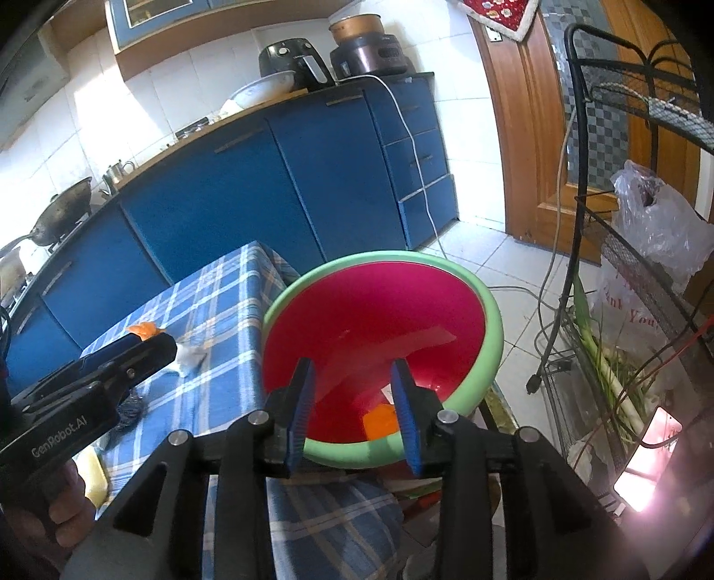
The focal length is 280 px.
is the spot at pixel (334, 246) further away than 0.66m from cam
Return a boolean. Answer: True
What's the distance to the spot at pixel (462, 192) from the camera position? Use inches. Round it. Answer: Looks like 48in.
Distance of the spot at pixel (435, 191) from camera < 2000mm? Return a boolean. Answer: True
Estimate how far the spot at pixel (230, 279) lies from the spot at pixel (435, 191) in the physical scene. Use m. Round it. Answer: I get 1.06m.
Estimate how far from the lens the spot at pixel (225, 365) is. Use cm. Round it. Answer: Its depth is about 23cm.
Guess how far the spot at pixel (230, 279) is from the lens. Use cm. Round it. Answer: Roughly 36cm.
